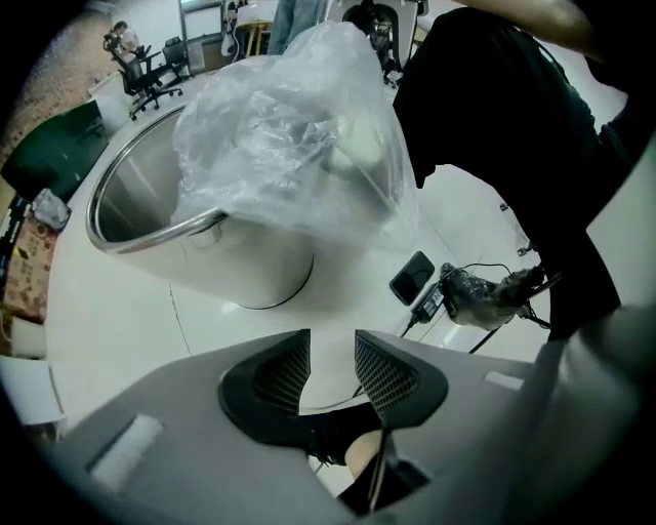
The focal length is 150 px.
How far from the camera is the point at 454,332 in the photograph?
1.202ft

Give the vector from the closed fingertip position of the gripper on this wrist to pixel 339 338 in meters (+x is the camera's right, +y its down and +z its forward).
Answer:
(0.013, 0.126, 0.207)

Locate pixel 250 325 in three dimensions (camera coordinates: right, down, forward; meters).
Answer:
(-0.169, 0.144, 0.292)

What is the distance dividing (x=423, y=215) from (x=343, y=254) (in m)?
0.367

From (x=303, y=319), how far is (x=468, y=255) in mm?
649

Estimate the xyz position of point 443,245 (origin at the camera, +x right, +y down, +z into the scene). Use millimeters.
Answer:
(403, -43, 481)

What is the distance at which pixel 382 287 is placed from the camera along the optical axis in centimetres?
38.0

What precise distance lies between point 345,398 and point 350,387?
28 millimetres

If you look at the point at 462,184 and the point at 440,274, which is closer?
the point at 440,274

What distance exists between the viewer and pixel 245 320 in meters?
0.294

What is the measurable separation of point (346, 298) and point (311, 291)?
8.5cm

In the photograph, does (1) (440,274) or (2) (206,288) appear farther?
(1) (440,274)

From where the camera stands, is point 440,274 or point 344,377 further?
point 440,274

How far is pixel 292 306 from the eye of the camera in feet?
1.069

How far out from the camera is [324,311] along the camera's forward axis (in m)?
0.334

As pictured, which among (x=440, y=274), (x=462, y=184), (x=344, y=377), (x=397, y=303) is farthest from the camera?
(x=462, y=184)

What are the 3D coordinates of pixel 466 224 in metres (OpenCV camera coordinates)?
(0.630, -0.156, 0.571)

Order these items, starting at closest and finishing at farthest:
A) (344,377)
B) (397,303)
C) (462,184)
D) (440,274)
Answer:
(344,377), (397,303), (440,274), (462,184)

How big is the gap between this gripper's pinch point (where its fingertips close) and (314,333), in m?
0.234

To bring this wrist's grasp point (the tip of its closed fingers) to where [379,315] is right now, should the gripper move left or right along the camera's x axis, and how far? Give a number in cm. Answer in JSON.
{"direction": "right", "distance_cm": 11.1}

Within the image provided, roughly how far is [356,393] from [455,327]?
0.351 metres

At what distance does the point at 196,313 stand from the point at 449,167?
4.504ft

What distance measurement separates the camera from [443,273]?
0.420 m

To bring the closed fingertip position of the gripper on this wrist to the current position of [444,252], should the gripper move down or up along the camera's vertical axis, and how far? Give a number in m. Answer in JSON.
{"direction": "up", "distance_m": 0.071}

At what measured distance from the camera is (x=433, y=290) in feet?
1.235

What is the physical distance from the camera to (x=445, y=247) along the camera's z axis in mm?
479

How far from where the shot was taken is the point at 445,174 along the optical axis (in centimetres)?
70.2
